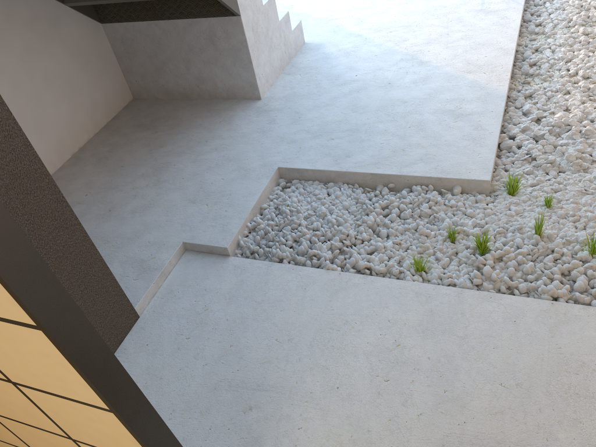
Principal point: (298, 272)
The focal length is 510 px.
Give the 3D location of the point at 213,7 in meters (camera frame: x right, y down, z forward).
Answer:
(-0.54, -1.70, 3.30)

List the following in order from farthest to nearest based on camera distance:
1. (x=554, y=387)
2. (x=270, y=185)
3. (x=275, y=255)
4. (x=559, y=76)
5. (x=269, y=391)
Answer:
1. (x=559, y=76)
2. (x=270, y=185)
3. (x=275, y=255)
4. (x=269, y=391)
5. (x=554, y=387)

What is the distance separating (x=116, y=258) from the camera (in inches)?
107

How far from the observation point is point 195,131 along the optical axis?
3.54 m

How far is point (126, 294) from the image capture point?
2.52 m

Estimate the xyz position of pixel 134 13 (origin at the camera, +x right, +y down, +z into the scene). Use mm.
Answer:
(-1123, -1781, 3533)

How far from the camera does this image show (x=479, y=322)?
2.10 meters

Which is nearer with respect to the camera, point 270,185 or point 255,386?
point 255,386

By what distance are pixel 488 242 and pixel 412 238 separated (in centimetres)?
35

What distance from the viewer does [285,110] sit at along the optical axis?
352 cm

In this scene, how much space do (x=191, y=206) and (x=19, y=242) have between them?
228 centimetres

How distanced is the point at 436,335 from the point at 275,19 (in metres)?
2.76

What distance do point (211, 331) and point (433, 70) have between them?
2447mm

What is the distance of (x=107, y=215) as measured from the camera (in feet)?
9.91

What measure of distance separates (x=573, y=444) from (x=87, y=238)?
6.40ft

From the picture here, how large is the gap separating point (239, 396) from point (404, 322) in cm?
75

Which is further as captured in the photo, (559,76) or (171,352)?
(559,76)

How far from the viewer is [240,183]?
301cm

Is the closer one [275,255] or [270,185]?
[275,255]

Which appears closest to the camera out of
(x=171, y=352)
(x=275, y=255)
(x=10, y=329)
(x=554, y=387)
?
(x=10, y=329)

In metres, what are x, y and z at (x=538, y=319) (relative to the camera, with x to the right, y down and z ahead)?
(0.96, 0.19, 2.06)

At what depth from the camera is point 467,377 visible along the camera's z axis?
6.37 feet

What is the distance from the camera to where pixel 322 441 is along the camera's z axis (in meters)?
1.87
